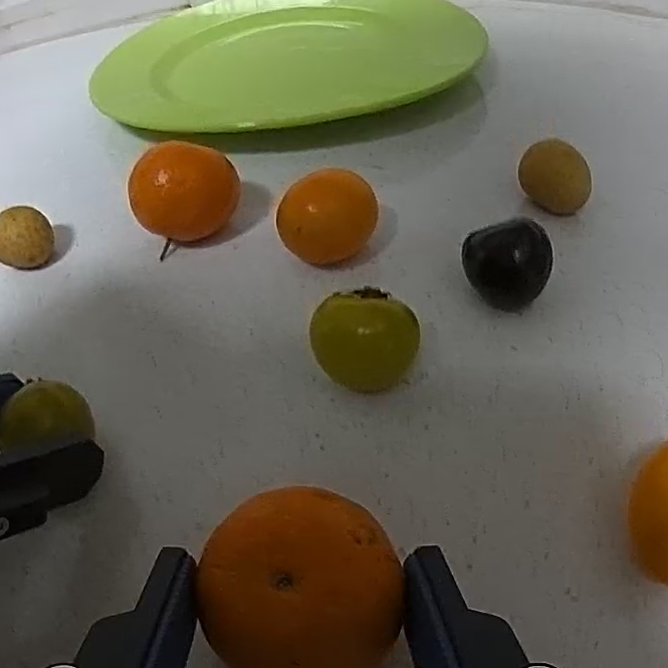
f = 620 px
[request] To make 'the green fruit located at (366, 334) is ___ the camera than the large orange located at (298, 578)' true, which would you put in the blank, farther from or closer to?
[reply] Farther from.
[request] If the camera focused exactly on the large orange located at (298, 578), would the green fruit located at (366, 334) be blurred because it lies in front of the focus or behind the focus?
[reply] Behind the focus.
